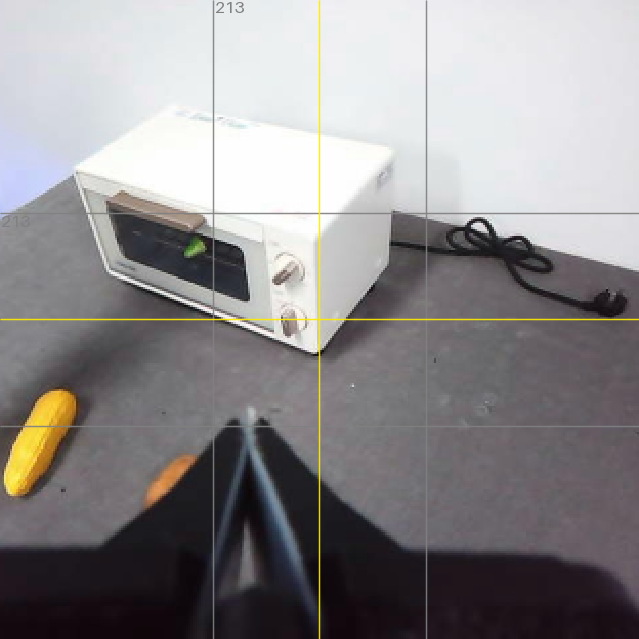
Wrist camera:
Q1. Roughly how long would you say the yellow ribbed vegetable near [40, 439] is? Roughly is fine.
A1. 130mm

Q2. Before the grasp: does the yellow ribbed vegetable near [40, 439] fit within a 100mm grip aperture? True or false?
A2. true

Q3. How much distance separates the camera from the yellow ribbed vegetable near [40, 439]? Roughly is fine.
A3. 664mm

